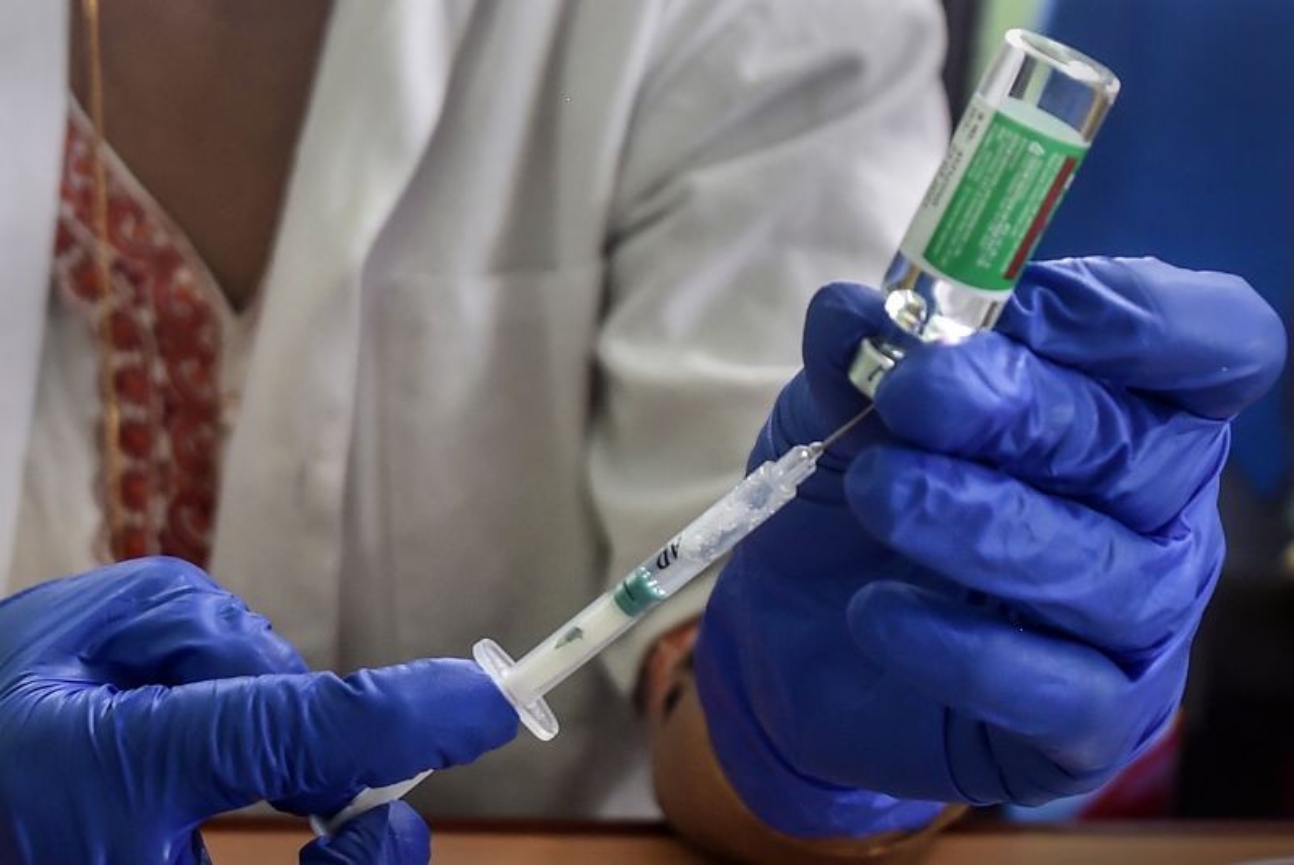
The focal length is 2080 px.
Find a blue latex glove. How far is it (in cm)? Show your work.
Pixel: (982, 550)
Opposite edges: (759, 812), (1225, 278)
Apparent size = √((1225 − 759)² + (812 − 278)²) = 709 px
Physical size ≈ 12.6 cm
Depth = focal length × physical size / apparent size = 2080 × 12.6 / 709 = 37.0 cm
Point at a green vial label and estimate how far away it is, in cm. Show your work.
Pixel: (995, 193)
Opposite edges: (950, 275), (1042, 112)
Apparent size = √((1042 − 950)² + (275 − 112)²) = 187 px
Physical size ≈ 3.1 cm
Depth = focal length × physical size / apparent size = 2080 × 3.1 / 187 = 34.5 cm
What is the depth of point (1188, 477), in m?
0.375
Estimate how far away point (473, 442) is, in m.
0.526
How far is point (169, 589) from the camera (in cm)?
39.7
